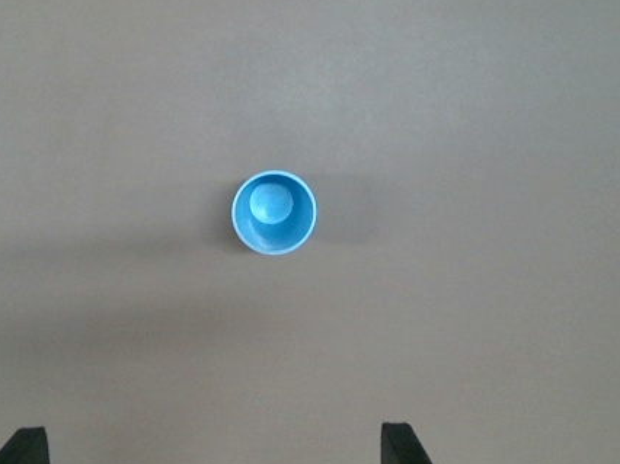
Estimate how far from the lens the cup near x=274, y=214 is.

24.7 in.

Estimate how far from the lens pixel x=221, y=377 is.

25.9 in.

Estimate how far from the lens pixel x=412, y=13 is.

24.1 in.

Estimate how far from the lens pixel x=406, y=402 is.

26.8 in.

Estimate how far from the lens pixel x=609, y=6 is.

24.7 in.

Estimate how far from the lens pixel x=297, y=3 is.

23.6 in.

